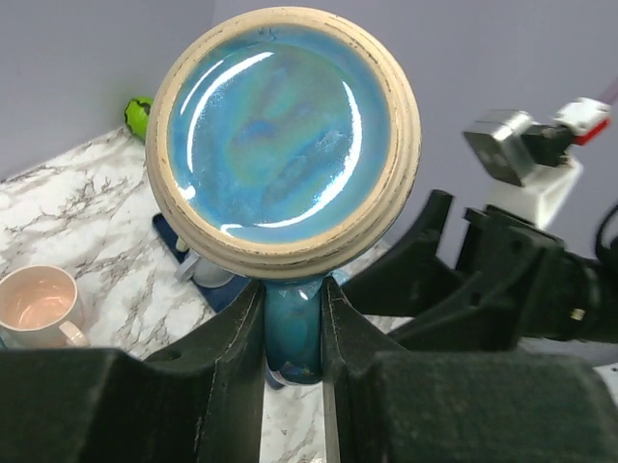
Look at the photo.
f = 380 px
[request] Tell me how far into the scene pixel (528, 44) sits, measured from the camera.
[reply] It's about 51.1 cm away.
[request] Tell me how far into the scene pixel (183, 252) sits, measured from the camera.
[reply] It's about 64.0 cm away.
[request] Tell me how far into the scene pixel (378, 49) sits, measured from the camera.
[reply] It's about 10.5 cm away.
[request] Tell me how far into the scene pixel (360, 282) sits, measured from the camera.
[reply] It's about 27.6 cm away.
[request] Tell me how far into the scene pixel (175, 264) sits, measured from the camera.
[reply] It's about 62.9 cm away.
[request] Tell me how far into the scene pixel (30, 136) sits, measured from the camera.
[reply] It's about 60.2 cm away.
